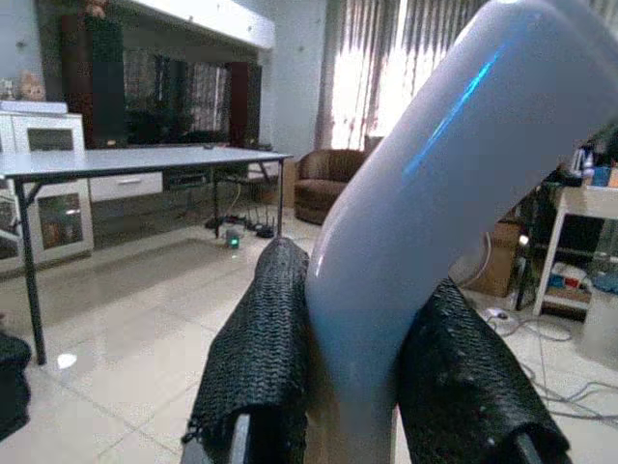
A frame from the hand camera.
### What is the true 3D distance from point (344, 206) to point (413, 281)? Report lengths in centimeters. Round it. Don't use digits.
Two centimetres

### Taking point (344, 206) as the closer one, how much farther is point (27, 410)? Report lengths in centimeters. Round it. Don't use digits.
One hundred three centimetres

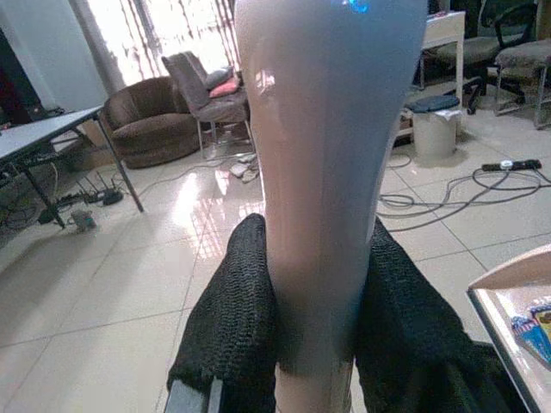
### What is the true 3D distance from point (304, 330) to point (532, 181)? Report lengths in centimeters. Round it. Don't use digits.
One hundred seventy-three centimetres

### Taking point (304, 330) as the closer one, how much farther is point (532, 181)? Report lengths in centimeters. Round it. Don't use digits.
One hundred thirty-seven centimetres

